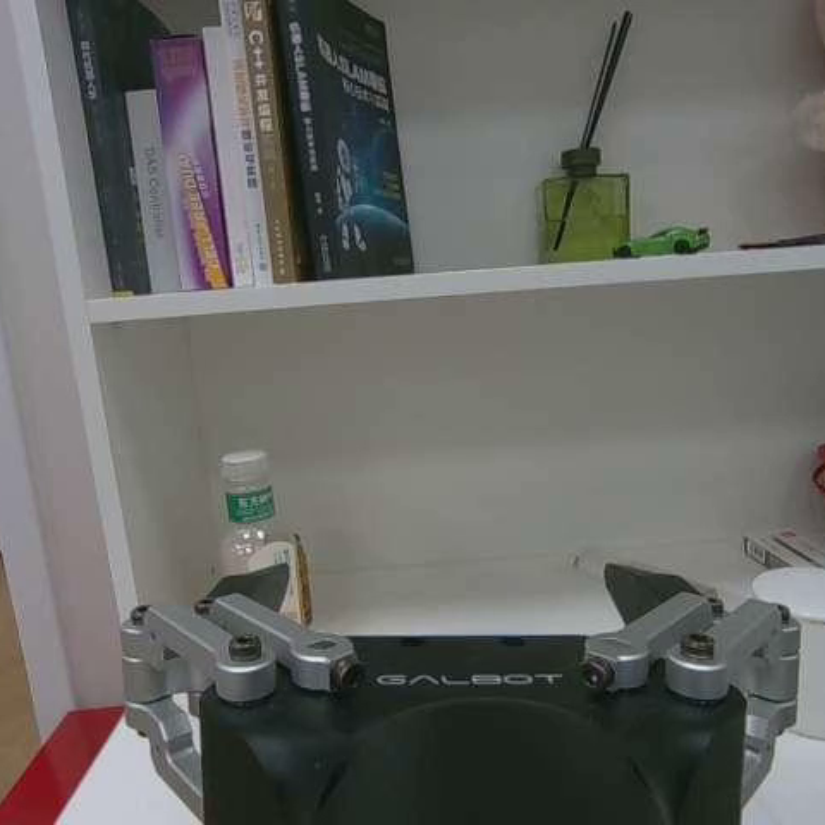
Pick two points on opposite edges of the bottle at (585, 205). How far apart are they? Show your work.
Real span ≈ 9.0 cm
Opposite edges: (542, 205), (629, 205)
Span in pixels = 629 − 542 = 87 px
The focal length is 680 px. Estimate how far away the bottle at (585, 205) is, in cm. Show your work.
Depth = focal length × real span / span in pixels = 680 × 9.0 / 87 = 70.3 cm
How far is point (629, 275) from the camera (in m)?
0.520
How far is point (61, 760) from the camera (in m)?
0.749
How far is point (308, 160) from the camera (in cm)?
54.5
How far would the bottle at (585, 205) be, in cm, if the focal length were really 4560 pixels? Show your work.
Depth = focal length × real span / span in pixels = 4560 × 9.0 / 87 = 471.7 cm
